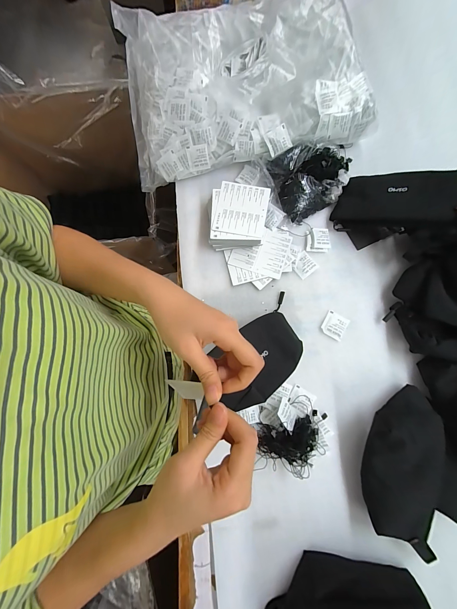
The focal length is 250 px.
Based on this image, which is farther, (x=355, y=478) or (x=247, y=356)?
(x=355, y=478)

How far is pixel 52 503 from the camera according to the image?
0.599 feet

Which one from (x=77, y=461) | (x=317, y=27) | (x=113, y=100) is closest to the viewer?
(x=77, y=461)

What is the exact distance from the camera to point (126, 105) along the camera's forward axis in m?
0.753

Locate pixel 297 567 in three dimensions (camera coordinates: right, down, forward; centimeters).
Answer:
(10.2, 38.8, 36.6)

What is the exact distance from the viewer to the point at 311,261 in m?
0.465

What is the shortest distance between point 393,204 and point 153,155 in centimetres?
44.8

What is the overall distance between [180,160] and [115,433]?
0.464 m

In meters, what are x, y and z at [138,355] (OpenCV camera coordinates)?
(-0.114, 0.064, 0.312)

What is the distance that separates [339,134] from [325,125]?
1.46 inches

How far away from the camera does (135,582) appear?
561 mm

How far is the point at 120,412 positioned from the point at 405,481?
1.311 ft

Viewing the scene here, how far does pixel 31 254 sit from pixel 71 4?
262.7cm

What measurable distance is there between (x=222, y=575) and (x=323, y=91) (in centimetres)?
81.7

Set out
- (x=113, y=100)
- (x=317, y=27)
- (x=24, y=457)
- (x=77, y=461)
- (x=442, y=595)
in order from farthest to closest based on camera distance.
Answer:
(x=113, y=100), (x=317, y=27), (x=442, y=595), (x=77, y=461), (x=24, y=457)

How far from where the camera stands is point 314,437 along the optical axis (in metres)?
0.396

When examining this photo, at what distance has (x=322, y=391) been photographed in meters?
0.424

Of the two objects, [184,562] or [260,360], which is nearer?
[260,360]

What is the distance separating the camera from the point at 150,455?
1.103ft

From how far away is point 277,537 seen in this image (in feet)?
1.248

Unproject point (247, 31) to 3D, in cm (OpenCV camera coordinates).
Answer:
(3.9, -55.5, 50.3)

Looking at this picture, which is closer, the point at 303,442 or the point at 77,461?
the point at 77,461

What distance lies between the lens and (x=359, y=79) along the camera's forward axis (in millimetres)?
457
